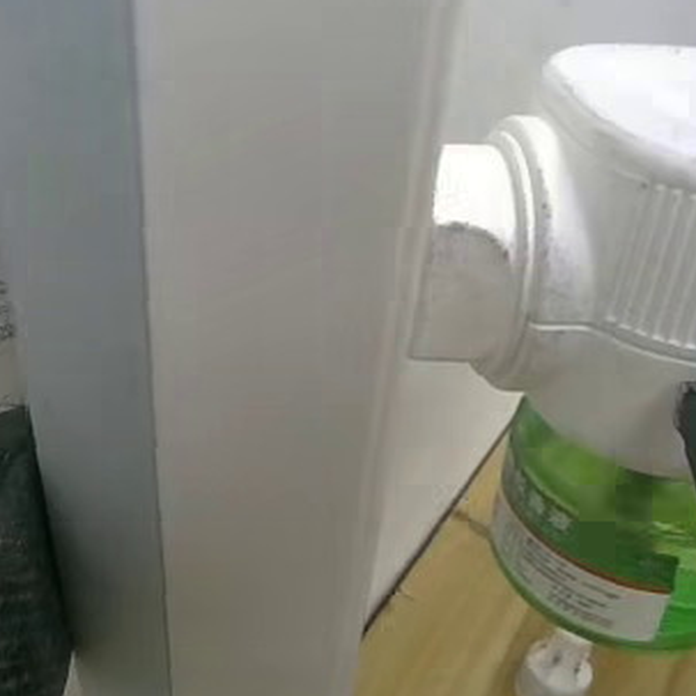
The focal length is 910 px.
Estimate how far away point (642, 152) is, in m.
0.096
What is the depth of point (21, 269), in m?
0.068
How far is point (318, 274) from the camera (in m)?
0.064
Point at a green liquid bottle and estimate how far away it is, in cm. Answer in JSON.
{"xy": [600, 543], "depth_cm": 13.0}
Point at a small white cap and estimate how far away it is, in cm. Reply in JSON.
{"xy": [554, 676], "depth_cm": 34.1}
